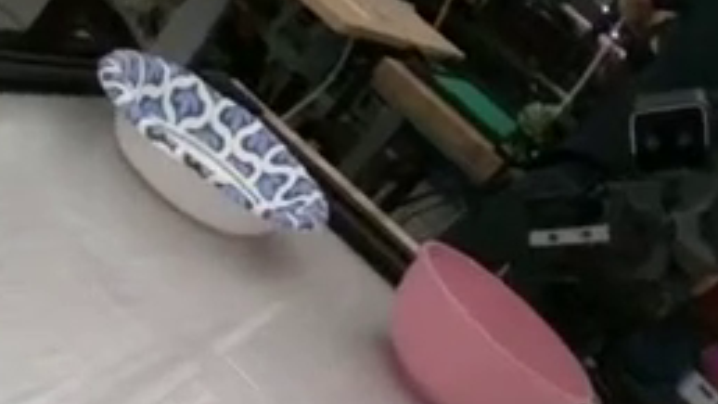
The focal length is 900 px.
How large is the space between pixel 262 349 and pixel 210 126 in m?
0.239

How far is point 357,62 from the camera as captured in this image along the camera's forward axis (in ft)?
7.279

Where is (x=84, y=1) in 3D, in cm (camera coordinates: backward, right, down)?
(-67.4, -20.6, -14.9)

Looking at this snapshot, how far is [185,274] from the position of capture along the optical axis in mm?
512

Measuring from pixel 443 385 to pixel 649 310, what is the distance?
16.5 centimetres

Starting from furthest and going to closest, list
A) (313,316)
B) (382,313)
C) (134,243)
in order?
(382,313), (313,316), (134,243)

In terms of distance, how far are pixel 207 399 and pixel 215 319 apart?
8.4 centimetres

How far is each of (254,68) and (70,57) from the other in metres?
2.060

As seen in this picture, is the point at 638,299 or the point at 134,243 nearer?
the point at 134,243

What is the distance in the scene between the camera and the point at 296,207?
0.636 metres

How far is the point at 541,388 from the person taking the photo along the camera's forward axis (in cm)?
55.3

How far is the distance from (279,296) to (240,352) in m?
0.107

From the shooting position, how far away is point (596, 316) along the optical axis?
0.660 meters

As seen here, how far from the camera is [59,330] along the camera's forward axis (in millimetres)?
375

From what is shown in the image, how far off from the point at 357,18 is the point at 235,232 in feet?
4.990

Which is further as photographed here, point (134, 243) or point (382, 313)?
point (382, 313)

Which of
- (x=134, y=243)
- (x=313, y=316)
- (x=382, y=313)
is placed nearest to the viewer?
(x=134, y=243)

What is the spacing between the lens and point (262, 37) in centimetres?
262.0

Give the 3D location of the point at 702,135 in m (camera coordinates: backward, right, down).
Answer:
(-0.646, 0.226, -0.042)

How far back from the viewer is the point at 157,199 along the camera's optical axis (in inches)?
22.60

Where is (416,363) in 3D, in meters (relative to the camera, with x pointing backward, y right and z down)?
(-0.584, 0.035, 0.105)

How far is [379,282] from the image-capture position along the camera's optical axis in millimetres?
760
